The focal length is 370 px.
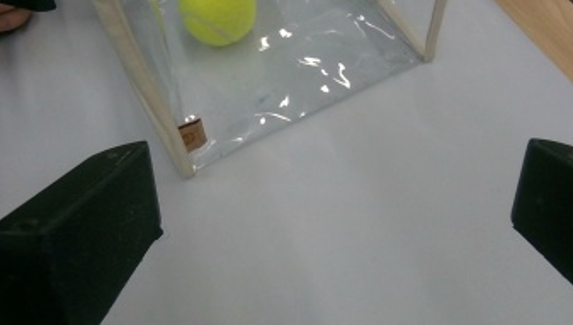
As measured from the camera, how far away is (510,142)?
300mm

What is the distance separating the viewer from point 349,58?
34.3cm

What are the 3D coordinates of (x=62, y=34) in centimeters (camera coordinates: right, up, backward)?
(-21.8, 12.4, -37.1)

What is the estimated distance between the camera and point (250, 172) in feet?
0.98

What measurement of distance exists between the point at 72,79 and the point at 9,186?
107mm

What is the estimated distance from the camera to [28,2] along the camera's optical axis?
0.27 m

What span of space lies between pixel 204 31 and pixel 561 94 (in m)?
0.33

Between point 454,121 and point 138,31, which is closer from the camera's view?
point 454,121

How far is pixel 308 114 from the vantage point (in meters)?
0.32

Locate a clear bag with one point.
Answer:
[306, 51]

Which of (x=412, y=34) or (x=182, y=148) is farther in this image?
(x=412, y=34)

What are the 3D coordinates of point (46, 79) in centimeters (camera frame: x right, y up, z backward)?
(-21.8, 7.6, -34.9)

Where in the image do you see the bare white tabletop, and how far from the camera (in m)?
(357,239), 0.273 m

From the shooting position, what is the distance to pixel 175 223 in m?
0.28

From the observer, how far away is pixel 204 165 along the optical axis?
0.996 ft

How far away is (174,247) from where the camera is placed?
0.28 meters

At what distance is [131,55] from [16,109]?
21.2 cm

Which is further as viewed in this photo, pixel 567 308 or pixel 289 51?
pixel 289 51

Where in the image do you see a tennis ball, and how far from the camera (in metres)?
(216, 4), 0.314 metres

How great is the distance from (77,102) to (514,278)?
38.3 centimetres
